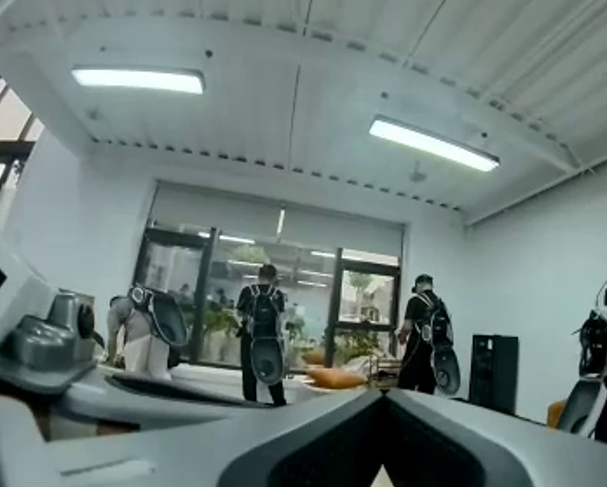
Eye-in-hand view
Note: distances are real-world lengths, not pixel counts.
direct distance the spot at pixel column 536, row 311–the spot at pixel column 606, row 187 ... 144 cm.
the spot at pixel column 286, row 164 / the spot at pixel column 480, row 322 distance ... 315 cm.
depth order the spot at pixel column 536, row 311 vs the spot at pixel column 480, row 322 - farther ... The spot at pixel column 480, row 322.
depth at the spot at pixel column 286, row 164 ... 320 cm.
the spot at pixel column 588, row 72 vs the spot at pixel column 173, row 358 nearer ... The spot at pixel column 588, row 72.
